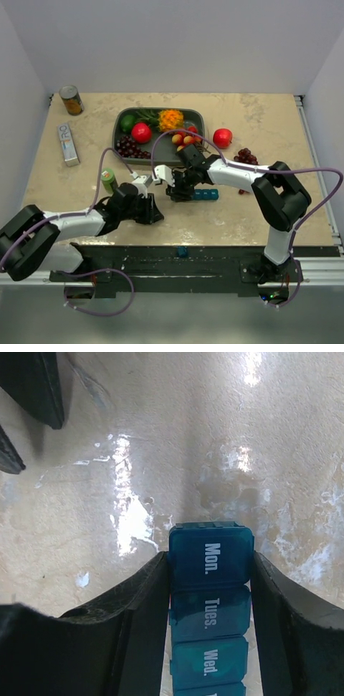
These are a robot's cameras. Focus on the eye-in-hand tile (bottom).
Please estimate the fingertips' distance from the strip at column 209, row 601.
roughly 22 millimetres

